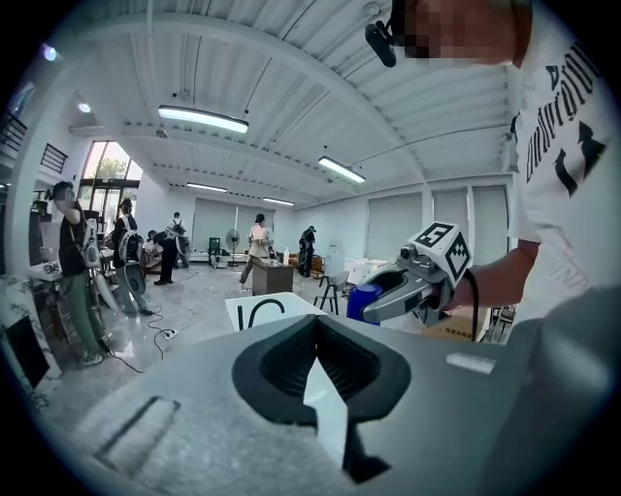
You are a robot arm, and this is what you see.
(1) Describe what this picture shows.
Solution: A fisheye view from a gripper shows a large white room with several people standing around, and a person in a white T-shirt on the right holding a grey device with a black-and-white marker cube.
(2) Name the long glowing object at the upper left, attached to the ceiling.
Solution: It is a fluorescent ceiling light.
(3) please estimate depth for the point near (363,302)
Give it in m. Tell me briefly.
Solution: Close to 0.18 m.
